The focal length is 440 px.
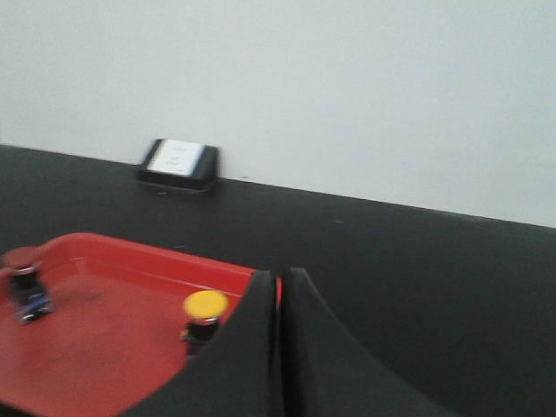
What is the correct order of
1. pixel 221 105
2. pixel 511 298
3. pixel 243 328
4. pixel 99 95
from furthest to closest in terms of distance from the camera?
pixel 99 95
pixel 221 105
pixel 511 298
pixel 243 328

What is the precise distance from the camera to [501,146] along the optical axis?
798mm

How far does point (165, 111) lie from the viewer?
94.2cm

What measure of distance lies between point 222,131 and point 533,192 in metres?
0.604

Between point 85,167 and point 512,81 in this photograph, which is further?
point 85,167

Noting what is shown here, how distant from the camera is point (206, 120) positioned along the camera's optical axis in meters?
0.925

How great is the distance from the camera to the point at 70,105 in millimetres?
997

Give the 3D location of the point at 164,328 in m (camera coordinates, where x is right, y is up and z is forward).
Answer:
(-0.127, -0.134, 0.506)

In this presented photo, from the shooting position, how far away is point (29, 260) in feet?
1.561

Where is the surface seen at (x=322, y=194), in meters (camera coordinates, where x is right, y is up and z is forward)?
(0.091, 0.028, 0.909)

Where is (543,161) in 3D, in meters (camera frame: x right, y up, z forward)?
(0.469, 0.083, 0.791)

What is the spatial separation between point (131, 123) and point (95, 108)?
90 millimetres

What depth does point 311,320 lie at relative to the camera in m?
0.090

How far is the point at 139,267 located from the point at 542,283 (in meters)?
0.568

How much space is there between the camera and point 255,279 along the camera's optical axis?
4.24 inches

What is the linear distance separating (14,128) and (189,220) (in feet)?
1.950

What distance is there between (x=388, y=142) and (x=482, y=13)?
10.30 inches

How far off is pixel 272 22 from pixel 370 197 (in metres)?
0.386

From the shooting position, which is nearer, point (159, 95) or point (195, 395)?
point (195, 395)

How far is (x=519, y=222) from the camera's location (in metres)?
0.842

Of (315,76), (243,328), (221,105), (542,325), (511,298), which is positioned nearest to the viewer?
(243,328)

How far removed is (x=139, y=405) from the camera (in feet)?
0.209
